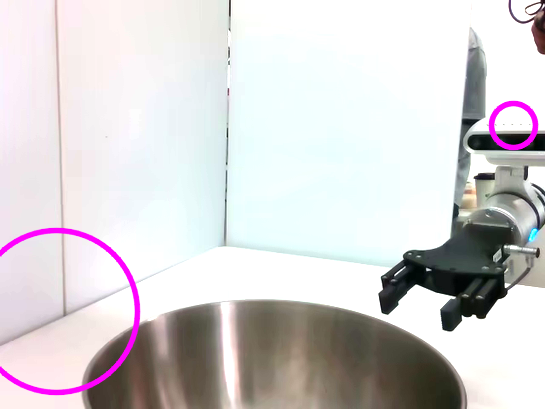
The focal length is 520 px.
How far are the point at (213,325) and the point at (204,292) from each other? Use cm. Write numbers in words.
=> Thirty-one centimetres.
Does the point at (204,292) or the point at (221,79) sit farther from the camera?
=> The point at (221,79).
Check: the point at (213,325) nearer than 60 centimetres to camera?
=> Yes.
